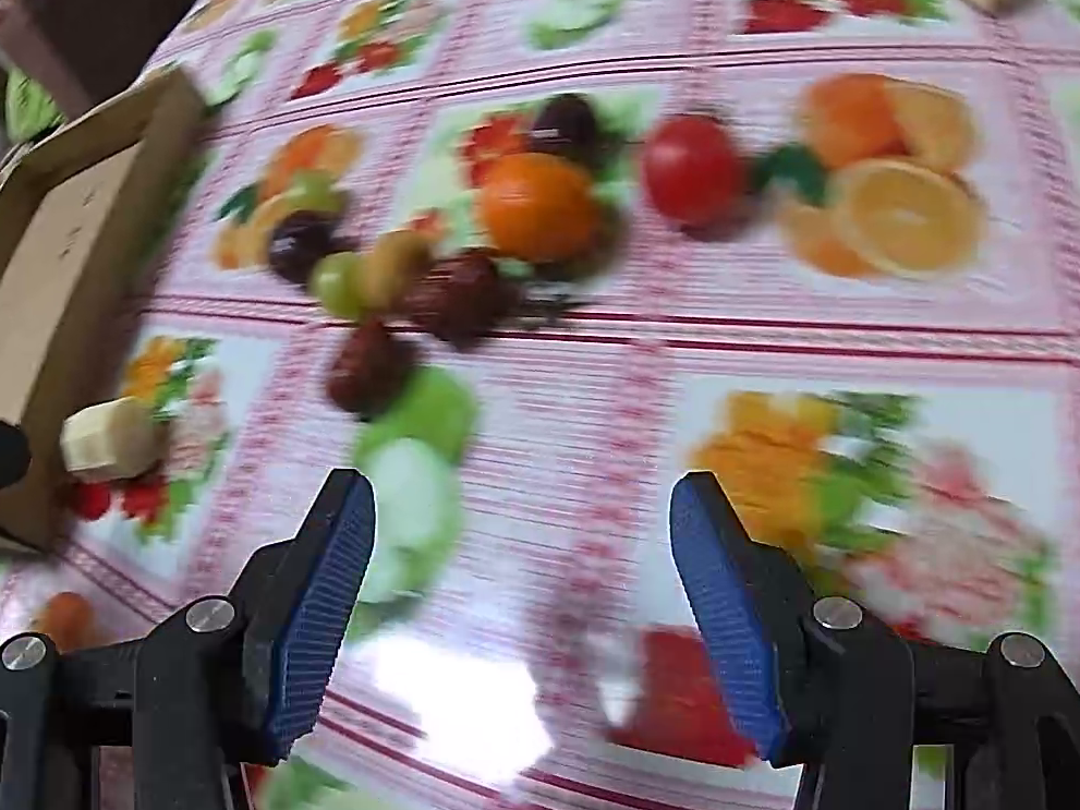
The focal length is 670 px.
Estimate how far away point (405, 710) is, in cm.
14.2
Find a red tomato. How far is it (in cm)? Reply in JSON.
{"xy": [691, 168], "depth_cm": 18.1}
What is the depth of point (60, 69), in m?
1.119
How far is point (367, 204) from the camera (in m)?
0.267
